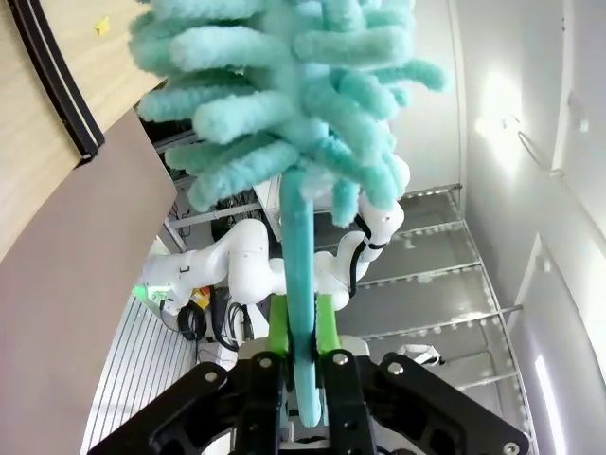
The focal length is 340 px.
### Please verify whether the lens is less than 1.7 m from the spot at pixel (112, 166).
yes

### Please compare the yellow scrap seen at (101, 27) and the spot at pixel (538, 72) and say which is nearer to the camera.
The yellow scrap seen at (101, 27), it seems.

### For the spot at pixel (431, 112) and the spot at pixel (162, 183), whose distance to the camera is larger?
It would be the spot at pixel (431, 112).

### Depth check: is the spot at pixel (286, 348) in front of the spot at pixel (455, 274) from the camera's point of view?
yes

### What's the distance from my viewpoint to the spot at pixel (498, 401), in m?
Close to 2.25 m.

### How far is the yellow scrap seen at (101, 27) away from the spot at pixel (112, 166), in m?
Around 0.34 m.

